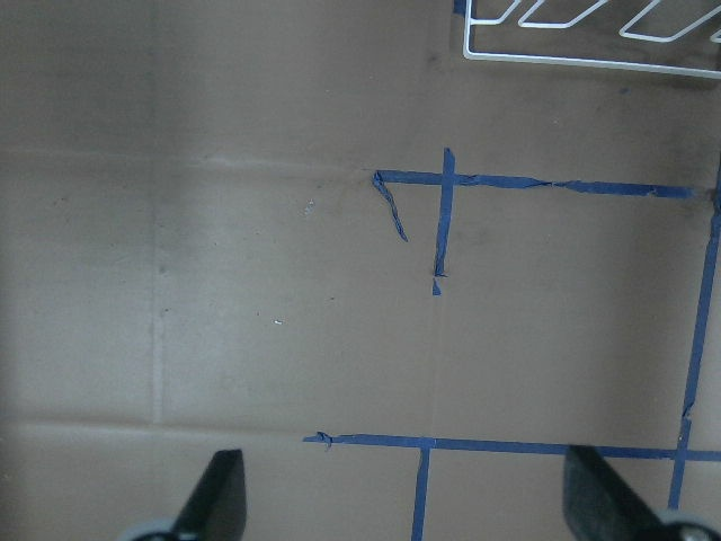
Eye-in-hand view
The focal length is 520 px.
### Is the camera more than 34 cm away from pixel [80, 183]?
yes

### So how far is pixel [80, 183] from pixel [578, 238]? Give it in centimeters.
About 43.3 cm, straight-line.

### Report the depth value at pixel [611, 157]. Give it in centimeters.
Roughly 44.9 cm.

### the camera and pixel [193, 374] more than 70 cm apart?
no

